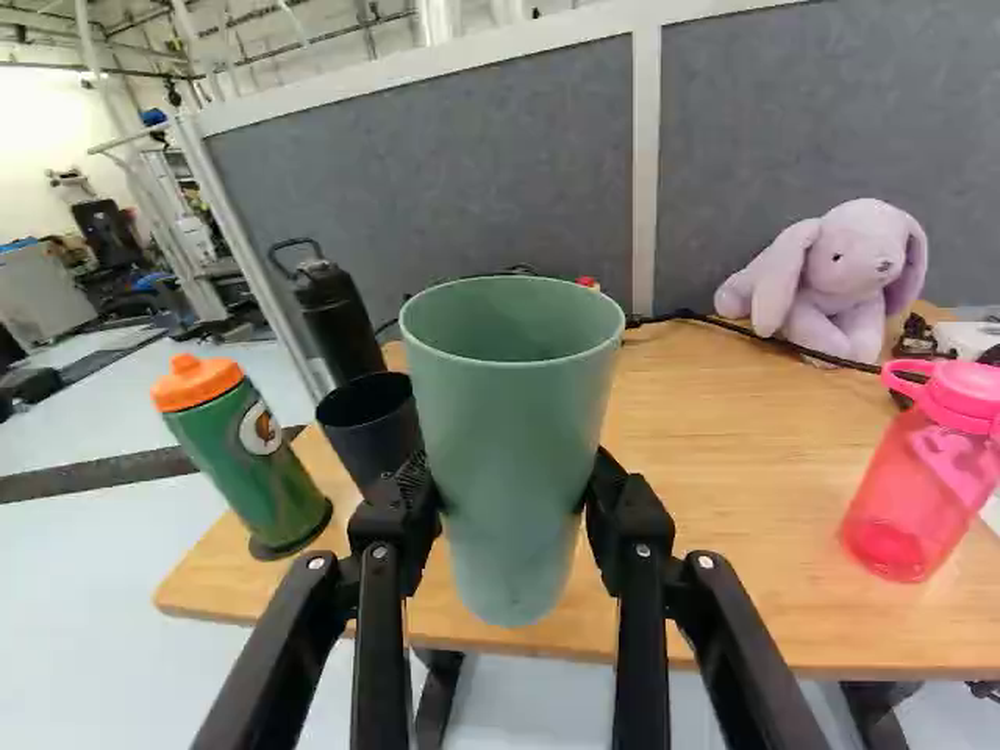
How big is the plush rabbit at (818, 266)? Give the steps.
Actual span ~ 20.8 cm
Endpoints: (772, 242), (902, 310)
Span in the image = sqrt((902 - 772)**2 + (310 - 242)**2) = 147 px
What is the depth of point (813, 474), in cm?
37.9
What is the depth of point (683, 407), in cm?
50.1
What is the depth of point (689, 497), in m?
0.380
